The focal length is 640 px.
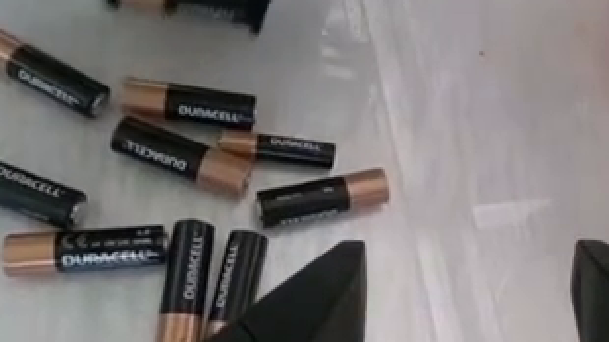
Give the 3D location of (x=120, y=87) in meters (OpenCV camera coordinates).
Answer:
(-0.069, -0.032, 0.259)

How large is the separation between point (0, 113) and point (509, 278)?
0.199 metres

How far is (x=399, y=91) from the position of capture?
0.889 feet

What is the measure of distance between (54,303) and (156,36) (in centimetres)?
10.9

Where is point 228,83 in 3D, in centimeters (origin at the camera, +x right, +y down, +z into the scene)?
(-2.9, -3.5, 26.4)

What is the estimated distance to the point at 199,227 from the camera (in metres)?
0.228

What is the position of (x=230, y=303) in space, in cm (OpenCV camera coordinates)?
(-2.3, 4.4, 21.9)

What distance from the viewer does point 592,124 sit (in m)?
0.275

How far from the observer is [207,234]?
22.8 cm

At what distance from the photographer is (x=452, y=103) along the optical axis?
27.2 cm

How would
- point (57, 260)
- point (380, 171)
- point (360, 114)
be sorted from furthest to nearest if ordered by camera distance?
point (360, 114), point (380, 171), point (57, 260)

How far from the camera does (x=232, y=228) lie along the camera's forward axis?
0.792ft

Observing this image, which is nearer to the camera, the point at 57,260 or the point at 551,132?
the point at 57,260

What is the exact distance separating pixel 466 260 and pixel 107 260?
0.129 m

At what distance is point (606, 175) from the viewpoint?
266mm

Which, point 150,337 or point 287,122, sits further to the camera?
point 287,122

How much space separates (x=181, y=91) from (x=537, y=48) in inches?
6.39

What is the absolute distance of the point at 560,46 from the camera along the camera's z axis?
0.291m

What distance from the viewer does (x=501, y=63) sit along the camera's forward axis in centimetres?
28.3

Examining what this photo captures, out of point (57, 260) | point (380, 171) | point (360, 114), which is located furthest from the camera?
point (360, 114)

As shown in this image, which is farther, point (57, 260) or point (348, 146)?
point (348, 146)

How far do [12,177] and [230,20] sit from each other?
103mm

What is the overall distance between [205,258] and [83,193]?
0.152 feet
